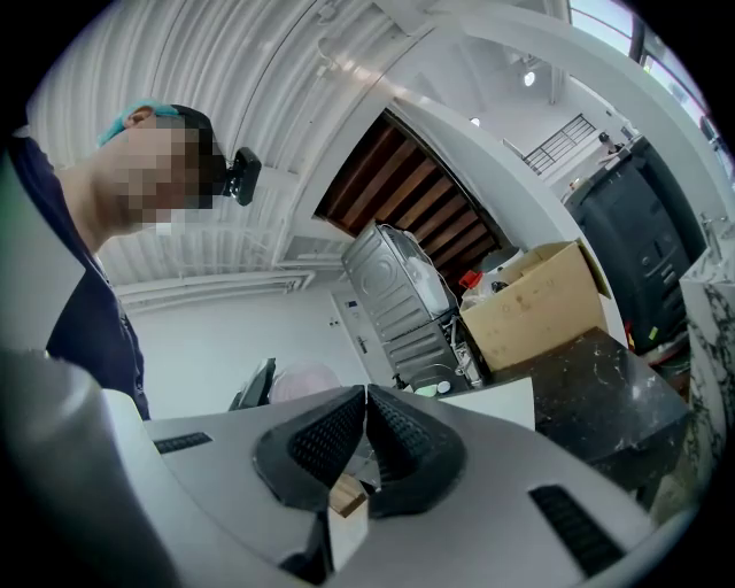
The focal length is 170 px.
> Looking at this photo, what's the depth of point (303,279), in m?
about 2.601 m
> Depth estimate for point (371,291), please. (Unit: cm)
about 131.7 cm
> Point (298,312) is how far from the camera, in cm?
about 252.3 cm
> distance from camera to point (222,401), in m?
about 1.391 m
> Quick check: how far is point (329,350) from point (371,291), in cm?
about 160.3 cm
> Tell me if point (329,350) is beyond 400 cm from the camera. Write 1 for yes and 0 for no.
0
